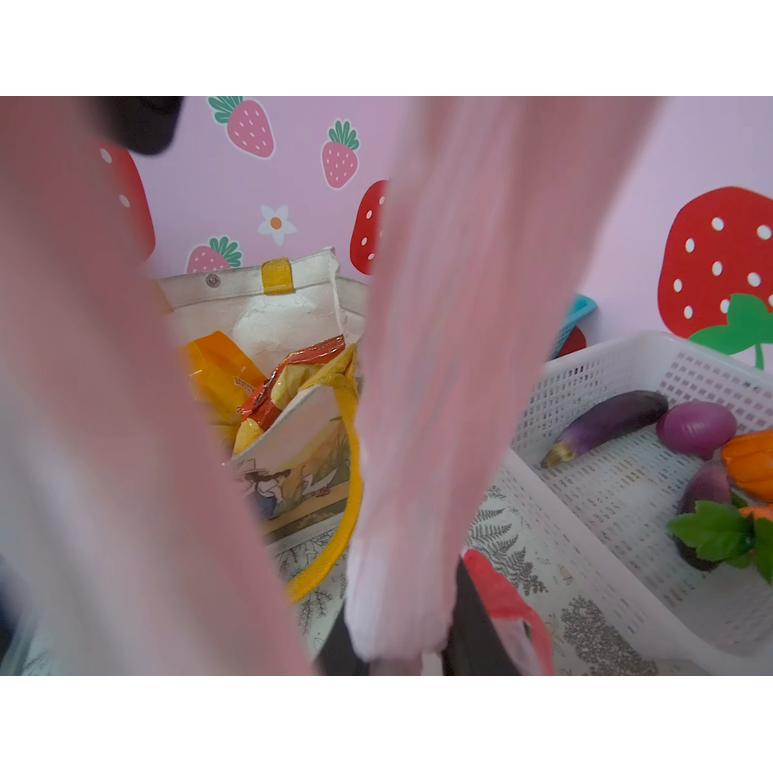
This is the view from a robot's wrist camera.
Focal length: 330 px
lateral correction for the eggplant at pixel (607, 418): right
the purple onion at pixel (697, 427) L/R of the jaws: right
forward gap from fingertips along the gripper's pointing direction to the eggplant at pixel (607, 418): 28.3cm
